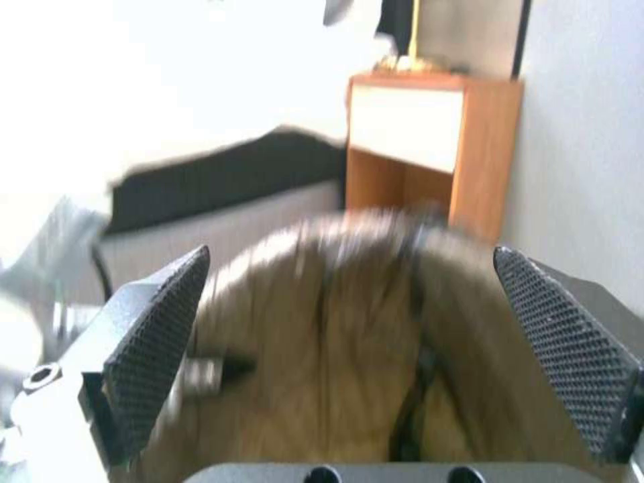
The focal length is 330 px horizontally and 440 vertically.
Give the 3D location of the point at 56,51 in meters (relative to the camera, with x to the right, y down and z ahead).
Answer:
(-0.424, -0.227, 0.518)

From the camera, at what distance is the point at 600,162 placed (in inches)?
31.96

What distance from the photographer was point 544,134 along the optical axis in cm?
89.4

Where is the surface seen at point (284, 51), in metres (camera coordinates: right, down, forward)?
(-0.086, -0.331, 0.761)

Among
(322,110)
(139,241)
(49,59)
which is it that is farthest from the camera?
(322,110)

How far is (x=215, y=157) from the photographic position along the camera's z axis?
2.581ft

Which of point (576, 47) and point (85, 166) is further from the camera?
point (576, 47)

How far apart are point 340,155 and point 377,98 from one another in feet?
0.666

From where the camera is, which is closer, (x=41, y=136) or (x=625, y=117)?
(x=41, y=136)

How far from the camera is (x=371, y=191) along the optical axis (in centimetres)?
116.2

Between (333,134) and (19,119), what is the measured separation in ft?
2.373

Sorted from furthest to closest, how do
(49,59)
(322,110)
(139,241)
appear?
(322,110), (139,241), (49,59)

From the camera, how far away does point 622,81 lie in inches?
29.61

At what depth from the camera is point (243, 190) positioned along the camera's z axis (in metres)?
0.869

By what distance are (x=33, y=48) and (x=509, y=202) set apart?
1150 mm

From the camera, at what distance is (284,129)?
0.907 meters

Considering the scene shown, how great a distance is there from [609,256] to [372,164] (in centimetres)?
68.3

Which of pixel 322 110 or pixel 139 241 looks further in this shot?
pixel 322 110

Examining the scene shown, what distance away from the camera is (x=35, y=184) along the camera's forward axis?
0.536 metres

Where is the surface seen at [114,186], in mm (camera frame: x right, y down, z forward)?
(-418, -82, 654)

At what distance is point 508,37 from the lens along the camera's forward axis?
2.999 feet

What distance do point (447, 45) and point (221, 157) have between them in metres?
0.780

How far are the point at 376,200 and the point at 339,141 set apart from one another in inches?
9.33
